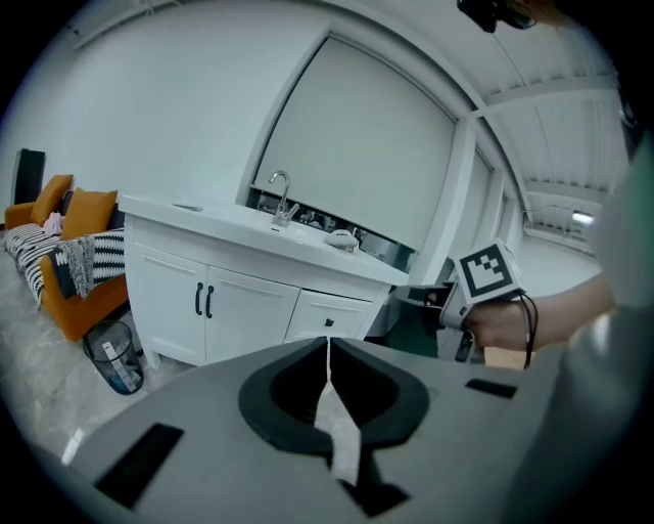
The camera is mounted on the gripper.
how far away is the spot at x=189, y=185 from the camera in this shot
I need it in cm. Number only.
65
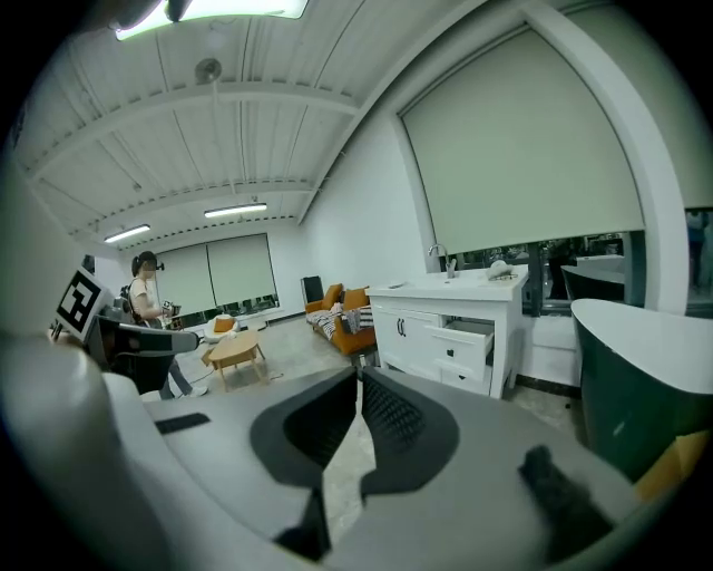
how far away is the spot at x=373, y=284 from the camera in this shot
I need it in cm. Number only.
218
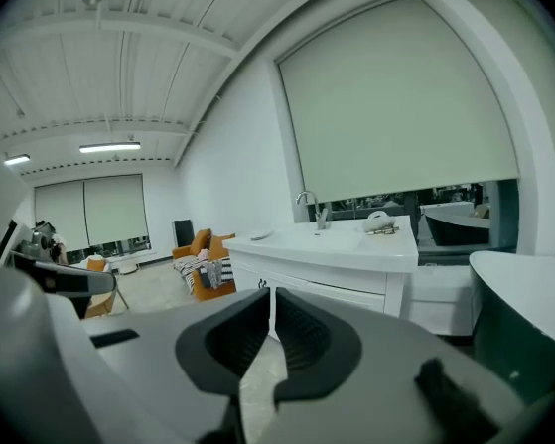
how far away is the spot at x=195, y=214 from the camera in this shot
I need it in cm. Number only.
309
